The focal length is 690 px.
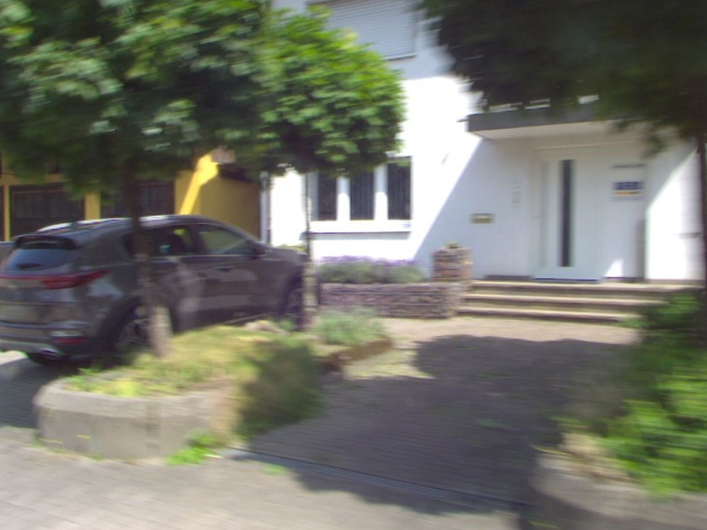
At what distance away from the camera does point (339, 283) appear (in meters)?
11.2

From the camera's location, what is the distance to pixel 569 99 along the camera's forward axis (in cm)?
419

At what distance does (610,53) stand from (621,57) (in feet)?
0.14

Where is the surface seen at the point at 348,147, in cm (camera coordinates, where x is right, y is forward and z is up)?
(-5, 693, 113)

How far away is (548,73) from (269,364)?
126 inches

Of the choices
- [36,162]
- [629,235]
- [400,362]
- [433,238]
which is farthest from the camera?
[433,238]

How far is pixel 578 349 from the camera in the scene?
7759 mm

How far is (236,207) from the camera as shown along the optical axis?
18.5m

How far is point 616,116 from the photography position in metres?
5.34

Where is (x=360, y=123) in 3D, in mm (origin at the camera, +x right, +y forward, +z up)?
(73, 6979, 1378)

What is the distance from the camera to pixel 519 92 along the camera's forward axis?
13.3 feet

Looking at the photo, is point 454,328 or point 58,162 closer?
point 58,162

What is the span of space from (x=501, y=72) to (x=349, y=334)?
4.24 metres

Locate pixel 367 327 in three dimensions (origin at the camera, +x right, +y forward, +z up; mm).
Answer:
(148, 7564, -667)

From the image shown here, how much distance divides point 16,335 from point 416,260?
21.7ft

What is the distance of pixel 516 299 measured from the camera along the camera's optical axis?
9826 mm

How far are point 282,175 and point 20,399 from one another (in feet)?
11.9

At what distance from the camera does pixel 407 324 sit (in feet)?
32.3

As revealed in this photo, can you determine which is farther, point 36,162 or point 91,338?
point 91,338

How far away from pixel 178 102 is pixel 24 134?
107 centimetres

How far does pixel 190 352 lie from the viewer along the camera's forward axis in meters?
5.69

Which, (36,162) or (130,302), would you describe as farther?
(130,302)

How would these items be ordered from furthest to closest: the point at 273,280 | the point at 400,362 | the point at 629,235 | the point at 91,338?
the point at 629,235 → the point at 273,280 → the point at 400,362 → the point at 91,338
